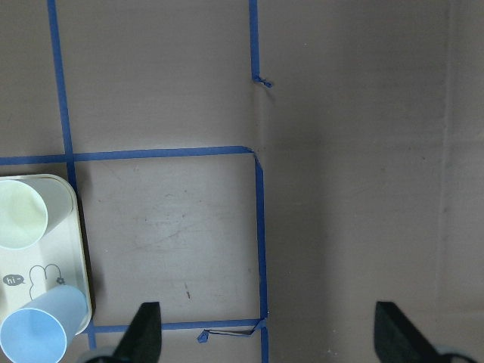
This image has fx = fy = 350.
<question>What's the hand-relative offset to the cup at (x=38, y=333)?</question>
<answer>10.8 in to the left, then 6.4 in down, then 10.3 in forward</answer>
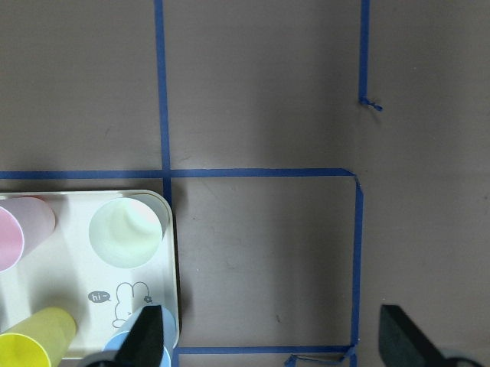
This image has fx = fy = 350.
<question>What's the hand-relative offset to the cup at (x=38, y=342)?</question>
<answer>9.4 in to the left, then 5.4 in down, then 8.0 in forward</answer>
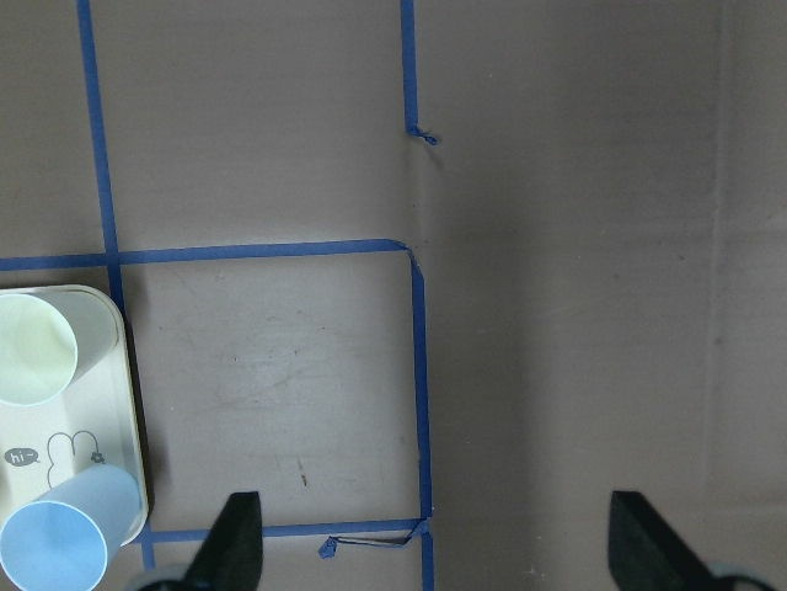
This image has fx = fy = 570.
<question>What's the hand-relative offset to the cup at (x=62, y=541)?</question>
<answer>10.9 in to the left, then 6.4 in down, then 10.4 in forward</answer>
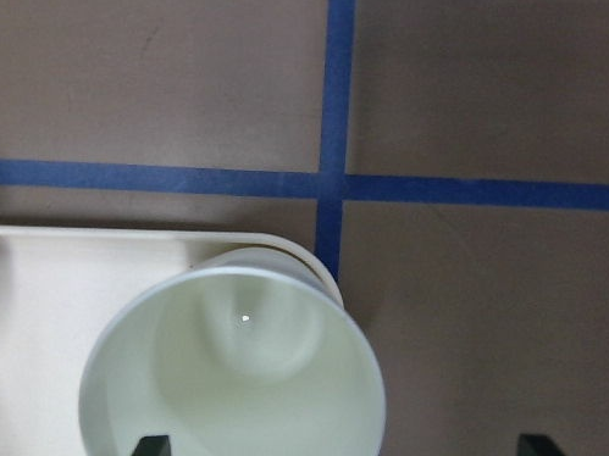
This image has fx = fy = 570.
<question>What's the hand-relative offset to the cup at (x=236, y=357)?</question>
<answer>1.6 in to the left, then 0.2 in up, then 2.6 in forward</answer>
